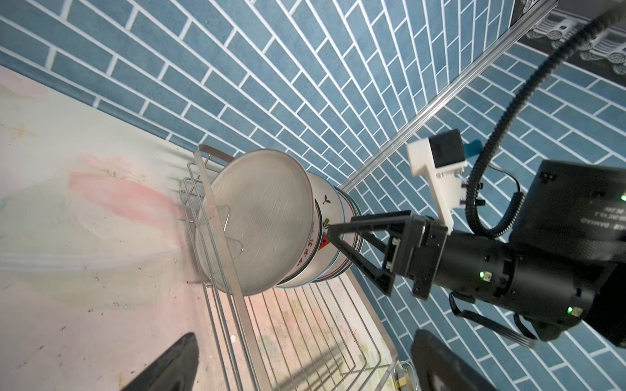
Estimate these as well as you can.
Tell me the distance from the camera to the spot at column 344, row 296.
63 cm
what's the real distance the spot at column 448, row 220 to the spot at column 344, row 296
48 cm
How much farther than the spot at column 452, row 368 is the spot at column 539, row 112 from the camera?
56 cm
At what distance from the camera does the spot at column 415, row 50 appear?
60 cm
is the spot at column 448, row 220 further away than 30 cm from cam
No
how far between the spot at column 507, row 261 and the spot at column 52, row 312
40 cm
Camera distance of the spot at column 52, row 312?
20 cm
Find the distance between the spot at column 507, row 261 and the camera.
17 cm
